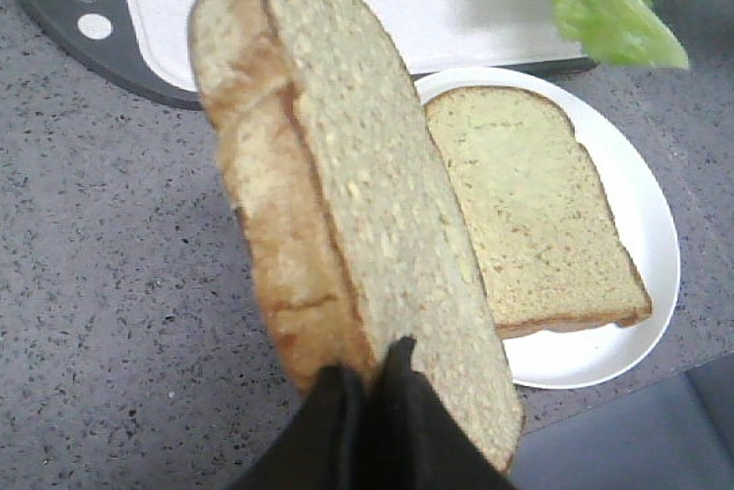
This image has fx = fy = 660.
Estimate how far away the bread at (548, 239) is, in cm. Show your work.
True size ≈ 13.4 cm
Endpoints: (498, 87), (578, 328)
Apparent size = sqrt((578 - 498)^2 + (328 - 87)^2) = 254 px
Distance from the camera = focal length * true size / apparent size = 660 * 13.4 / 254 = 34.8 cm
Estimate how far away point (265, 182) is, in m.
0.119
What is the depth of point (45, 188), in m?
0.291
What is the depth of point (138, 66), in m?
0.322
